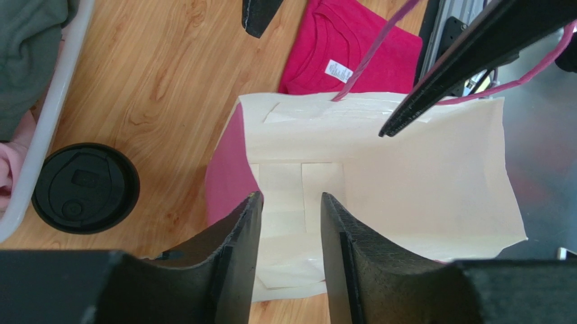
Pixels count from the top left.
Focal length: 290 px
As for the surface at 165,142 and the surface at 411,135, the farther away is the surface at 165,142.
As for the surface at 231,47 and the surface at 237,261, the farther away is the surface at 231,47.
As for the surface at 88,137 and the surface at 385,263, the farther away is the surface at 88,137.
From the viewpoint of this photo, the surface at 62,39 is 0.28 m away.
